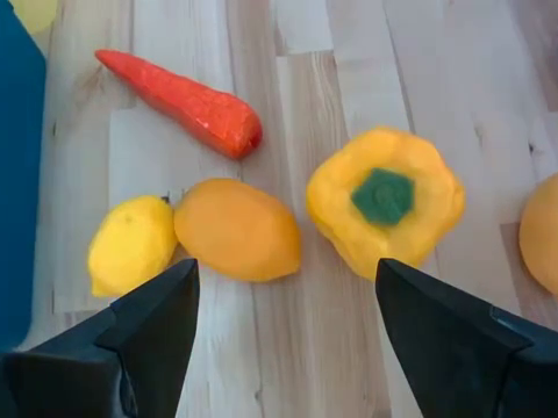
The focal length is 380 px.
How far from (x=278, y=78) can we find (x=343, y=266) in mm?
147

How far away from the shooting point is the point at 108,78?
0.946 feet

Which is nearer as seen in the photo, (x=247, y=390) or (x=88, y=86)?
(x=247, y=390)

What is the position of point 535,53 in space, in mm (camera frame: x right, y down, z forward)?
(184, -112, 284)

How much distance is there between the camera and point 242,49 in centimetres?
29.2

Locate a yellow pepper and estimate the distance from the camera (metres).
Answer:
(385, 199), 0.184 metres

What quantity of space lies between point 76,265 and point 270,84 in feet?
0.628

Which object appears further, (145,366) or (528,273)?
(528,273)

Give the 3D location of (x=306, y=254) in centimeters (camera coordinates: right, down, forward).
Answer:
(1.7, 3.0, 25.0)

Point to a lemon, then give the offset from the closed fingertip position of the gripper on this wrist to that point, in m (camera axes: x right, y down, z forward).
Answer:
(130, 243), offset (-0.088, 0.000, 0.102)

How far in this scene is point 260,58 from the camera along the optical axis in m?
0.289

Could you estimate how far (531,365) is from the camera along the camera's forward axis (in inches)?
2.23

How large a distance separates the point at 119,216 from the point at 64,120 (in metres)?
0.122

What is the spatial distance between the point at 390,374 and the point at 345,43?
0.770ft

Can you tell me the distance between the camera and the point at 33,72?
0.884 feet

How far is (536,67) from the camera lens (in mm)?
281

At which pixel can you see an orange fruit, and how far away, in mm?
(240, 228), 204 mm

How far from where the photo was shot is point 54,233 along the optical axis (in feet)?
0.843

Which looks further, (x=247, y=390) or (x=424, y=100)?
(x=424, y=100)

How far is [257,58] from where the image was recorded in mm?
289
